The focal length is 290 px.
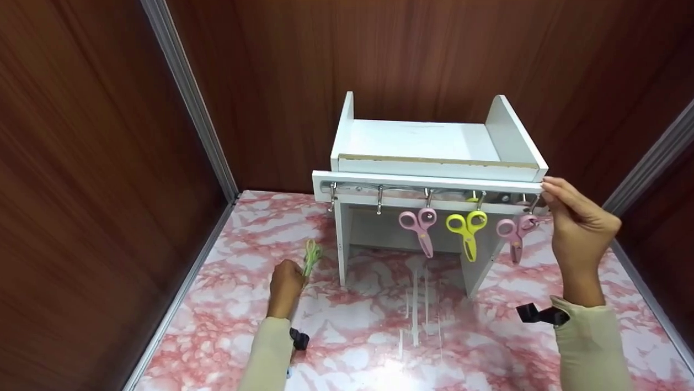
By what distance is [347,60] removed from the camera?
0.665m

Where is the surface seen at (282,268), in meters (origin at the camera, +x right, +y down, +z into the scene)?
(-0.148, 0.165, 0.658)

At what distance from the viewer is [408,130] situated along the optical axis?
2.121ft

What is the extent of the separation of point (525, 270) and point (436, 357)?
0.338 metres

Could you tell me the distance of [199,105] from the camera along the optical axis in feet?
2.572

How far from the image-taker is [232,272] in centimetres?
76.4

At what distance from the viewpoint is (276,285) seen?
633 mm

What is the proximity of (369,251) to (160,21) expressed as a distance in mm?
737

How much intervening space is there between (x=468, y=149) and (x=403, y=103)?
219 mm

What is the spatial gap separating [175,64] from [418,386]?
89.6 centimetres

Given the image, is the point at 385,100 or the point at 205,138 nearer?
the point at 385,100

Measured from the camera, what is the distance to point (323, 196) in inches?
19.57

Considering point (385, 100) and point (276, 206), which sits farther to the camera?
point (276, 206)

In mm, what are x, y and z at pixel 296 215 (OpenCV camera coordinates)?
(-161, 64, 912)

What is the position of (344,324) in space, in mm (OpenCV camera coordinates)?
(-5, 294, 662)

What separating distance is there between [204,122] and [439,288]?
0.774 metres

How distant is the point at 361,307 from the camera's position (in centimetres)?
69.3

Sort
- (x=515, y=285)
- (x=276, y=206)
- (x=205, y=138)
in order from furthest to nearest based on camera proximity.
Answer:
(x=276, y=206) > (x=205, y=138) > (x=515, y=285)

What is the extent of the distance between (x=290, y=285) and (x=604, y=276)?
2.541ft

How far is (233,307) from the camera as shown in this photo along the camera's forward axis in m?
0.696

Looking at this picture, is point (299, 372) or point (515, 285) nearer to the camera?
point (299, 372)

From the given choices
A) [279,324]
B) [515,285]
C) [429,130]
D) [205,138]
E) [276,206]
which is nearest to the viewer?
[279,324]

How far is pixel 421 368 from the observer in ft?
1.956
